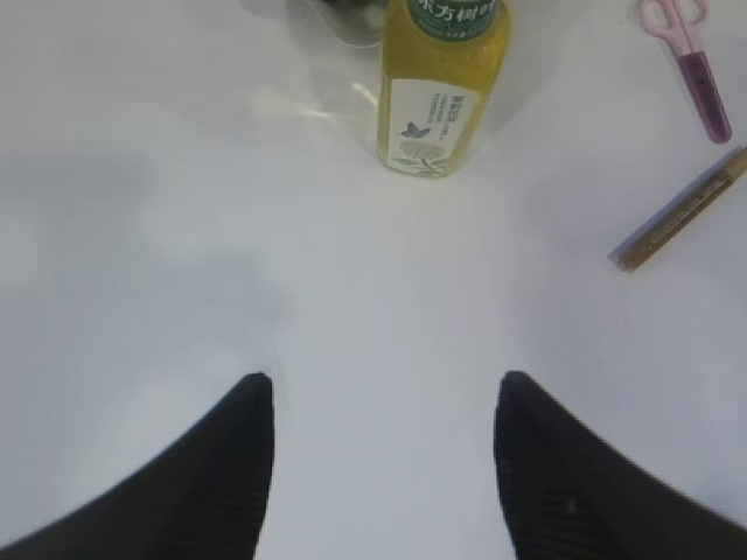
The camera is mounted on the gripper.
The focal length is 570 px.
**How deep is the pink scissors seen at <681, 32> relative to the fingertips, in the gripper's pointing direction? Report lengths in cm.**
Around 34.3cm to go.

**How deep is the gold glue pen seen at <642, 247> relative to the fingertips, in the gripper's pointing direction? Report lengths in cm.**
Around 25.2cm to go.

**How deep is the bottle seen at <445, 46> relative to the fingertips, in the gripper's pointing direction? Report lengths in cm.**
Around 16.6cm to go.

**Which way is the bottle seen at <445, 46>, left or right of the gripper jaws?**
I'm going with right.

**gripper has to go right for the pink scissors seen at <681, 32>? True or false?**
True.

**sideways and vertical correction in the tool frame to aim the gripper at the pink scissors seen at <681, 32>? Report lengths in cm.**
Move the gripper 21.4cm right and 7.8cm up.

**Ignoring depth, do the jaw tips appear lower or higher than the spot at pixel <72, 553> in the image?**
In the image, the jaw tips appear higher than the spot at pixel <72, 553>.

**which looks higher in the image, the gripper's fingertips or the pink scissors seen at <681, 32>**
The pink scissors seen at <681, 32> is higher in the image.

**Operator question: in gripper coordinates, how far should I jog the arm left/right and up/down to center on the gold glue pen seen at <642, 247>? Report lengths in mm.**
Move 170mm right and 53mm down.

